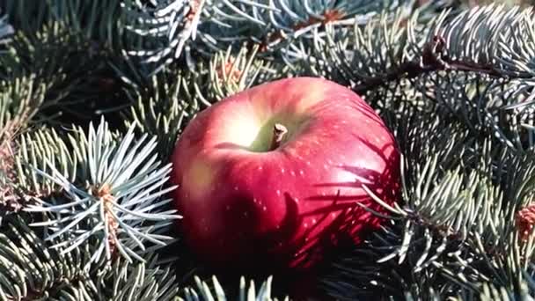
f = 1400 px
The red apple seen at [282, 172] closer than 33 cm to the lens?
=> No
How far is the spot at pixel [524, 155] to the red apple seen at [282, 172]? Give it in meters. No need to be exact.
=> 0.08
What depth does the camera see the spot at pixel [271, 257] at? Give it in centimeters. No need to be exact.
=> 47
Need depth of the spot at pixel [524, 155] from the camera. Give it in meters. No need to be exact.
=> 0.48
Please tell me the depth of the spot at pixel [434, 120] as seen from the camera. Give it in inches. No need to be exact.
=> 20
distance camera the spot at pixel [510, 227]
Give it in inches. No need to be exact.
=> 17
